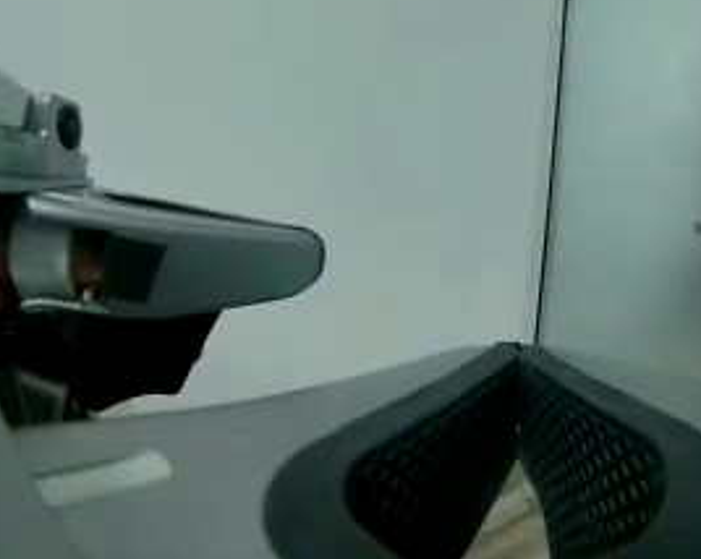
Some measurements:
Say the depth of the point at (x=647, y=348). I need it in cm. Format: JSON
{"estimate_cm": 86}

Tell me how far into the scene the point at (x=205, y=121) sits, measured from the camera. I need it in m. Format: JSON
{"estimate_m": 1.04}

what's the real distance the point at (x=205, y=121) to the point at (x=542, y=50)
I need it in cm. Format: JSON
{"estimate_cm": 103}

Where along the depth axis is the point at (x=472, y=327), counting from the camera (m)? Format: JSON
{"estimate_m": 1.36}

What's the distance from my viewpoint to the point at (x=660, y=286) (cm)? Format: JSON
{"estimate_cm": 79}

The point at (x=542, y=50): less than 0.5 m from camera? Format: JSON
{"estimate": false}

